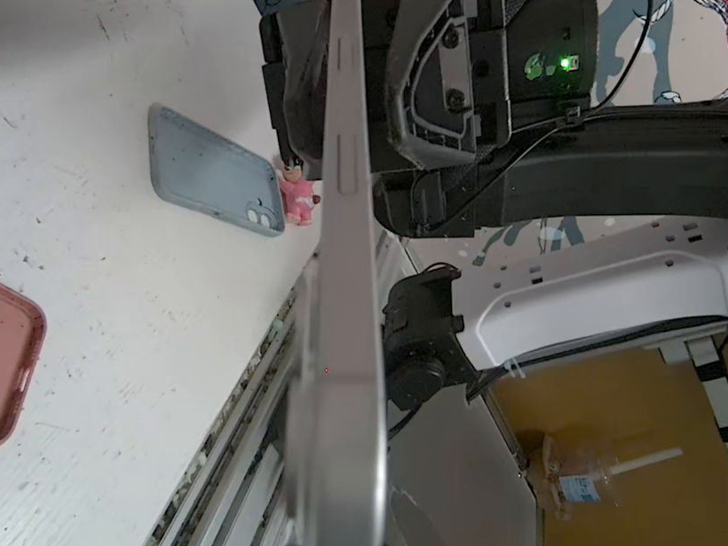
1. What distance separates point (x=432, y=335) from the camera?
That's 46.1 centimetres.
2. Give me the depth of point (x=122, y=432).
I'd estimate 35.7 centimetres.
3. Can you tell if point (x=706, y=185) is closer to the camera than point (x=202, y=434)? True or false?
true
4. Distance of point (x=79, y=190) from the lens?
That's 37.4 centimetres.
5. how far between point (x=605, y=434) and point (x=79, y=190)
~82.6 centimetres
